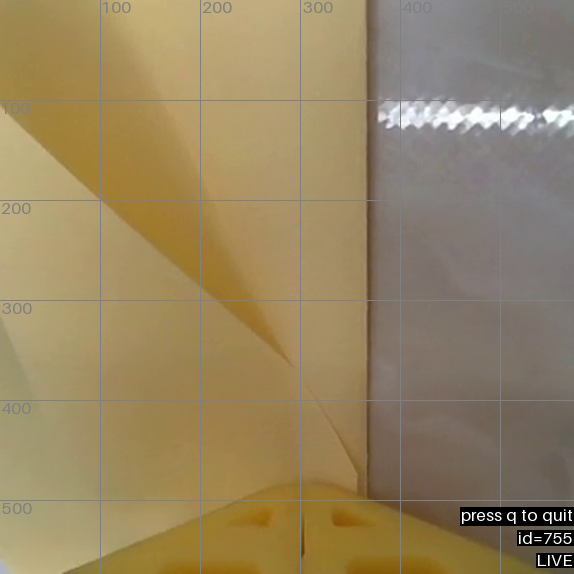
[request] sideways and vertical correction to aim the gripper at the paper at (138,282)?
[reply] 0.9 inches to the left / 1.3 inches up
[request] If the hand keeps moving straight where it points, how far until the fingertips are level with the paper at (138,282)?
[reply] 0.4 inches
